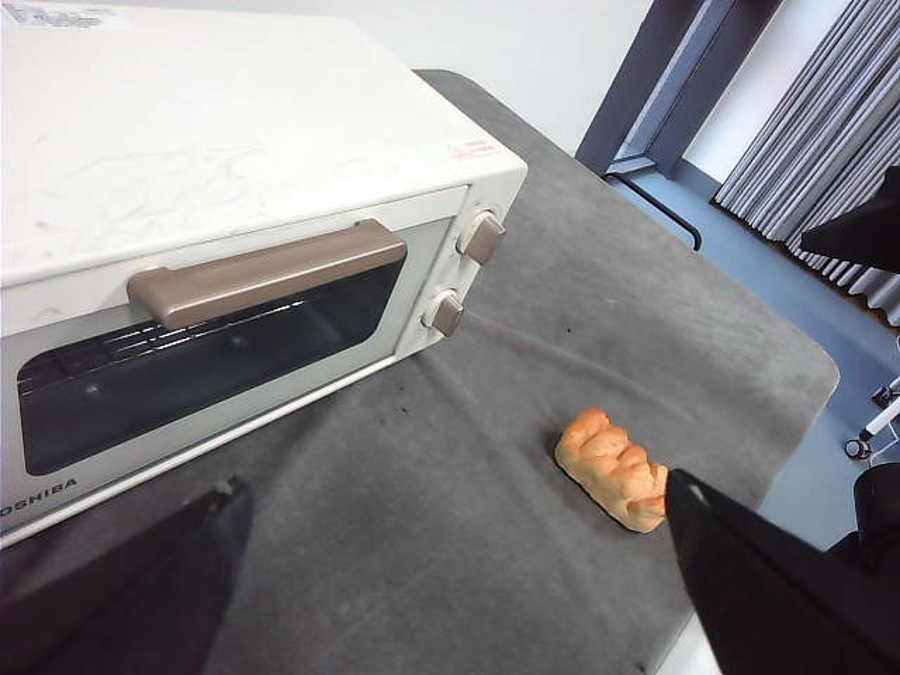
What is the remaining forward travel for the fingers to reach the bread @ (615, 468) (cm)? Answer: 33.5 cm
The bread @ (615, 468): left or right of the hand? Answer: Right
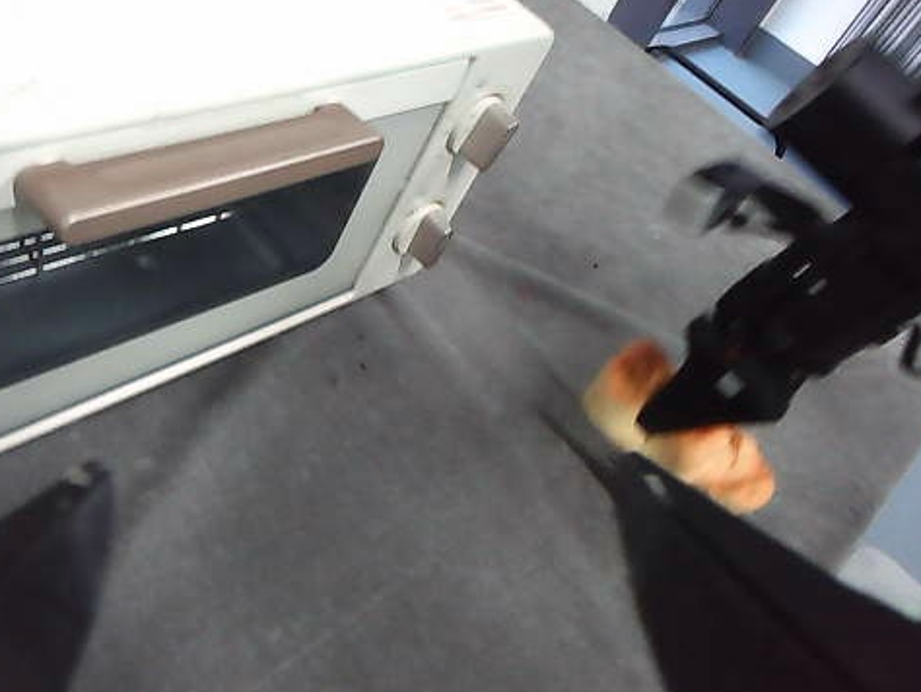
What is the remaining forward travel for the fingers to reach the oven @ (98, 94) (cm)? Answer: 17.0 cm
The bread @ (716, 463): left or right of the hand? Answer: Right
